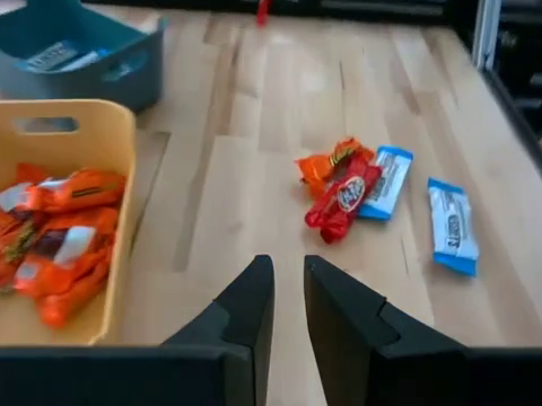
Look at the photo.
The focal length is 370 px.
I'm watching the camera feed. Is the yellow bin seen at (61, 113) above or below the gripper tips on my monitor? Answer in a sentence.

In the photo, the yellow bin seen at (61, 113) is above the gripper tips.

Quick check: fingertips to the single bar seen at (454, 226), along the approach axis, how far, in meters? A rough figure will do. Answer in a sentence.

Moving straight along its axis, the tool tip reaches the level of the single bar seen at (454, 226) after 0.16 meters.

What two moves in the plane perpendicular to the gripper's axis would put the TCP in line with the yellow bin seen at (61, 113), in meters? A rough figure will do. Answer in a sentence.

In the gripper frame, pointing the fingers straight at the yellow bin seen at (61, 113) calls for a shift of 0.15 meters to the left and 0.03 meters up.

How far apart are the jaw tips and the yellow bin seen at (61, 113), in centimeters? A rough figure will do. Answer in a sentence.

The yellow bin seen at (61, 113) sits 23 centimeters from the gripper's fingertips.

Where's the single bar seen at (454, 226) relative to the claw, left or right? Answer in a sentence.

Measured against the claw, the single bar seen at (454, 226) lies right.

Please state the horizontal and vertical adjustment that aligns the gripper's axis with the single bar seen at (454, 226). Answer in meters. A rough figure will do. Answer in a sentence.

The alignment correction needed for the single bar seen at (454, 226) in the end effector's frame is 0.14 meters to the right and 0.06 meters down.

